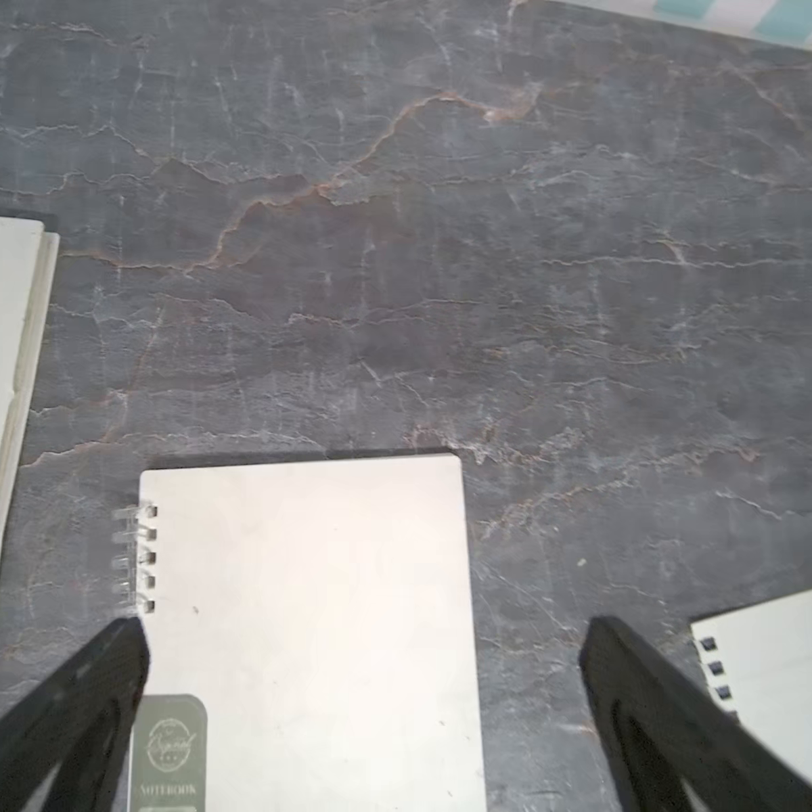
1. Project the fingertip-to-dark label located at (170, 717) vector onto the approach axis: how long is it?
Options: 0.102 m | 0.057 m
0.057 m
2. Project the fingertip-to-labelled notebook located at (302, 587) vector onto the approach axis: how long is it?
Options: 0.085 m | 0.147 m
0.085 m
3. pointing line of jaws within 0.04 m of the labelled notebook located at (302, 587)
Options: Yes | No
No
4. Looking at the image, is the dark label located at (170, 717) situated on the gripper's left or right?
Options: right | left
left
